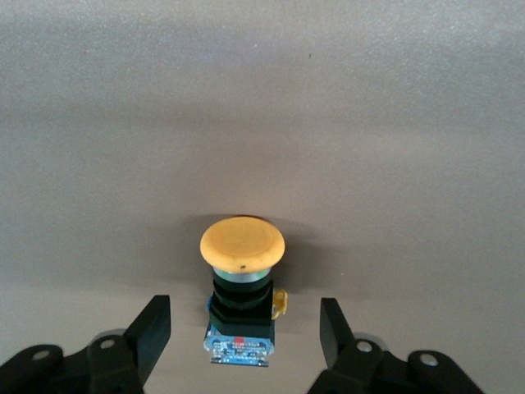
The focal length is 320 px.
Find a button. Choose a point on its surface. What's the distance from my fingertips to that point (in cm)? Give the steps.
Where the fingertips would meet: at (245, 320), depth ≈ 16.4 cm
Button: at (241, 246), depth ≈ 14.1 cm
Ahead = object depth - fingertip depth = 14.1 - 16.4 = -2.3 cm
Right of the fingertips ≈ 0.0 cm
Down from the fingertips ≈ -4.2 cm
Straight-line distance = sqrt(ahead^2 + right^2 + down^2) = sqrt((-2.3)^2 + 0.0^2 + (-4.2)^2) = 4.8 cm
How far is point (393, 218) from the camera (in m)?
0.159
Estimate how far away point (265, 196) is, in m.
0.157
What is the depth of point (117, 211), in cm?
16.5
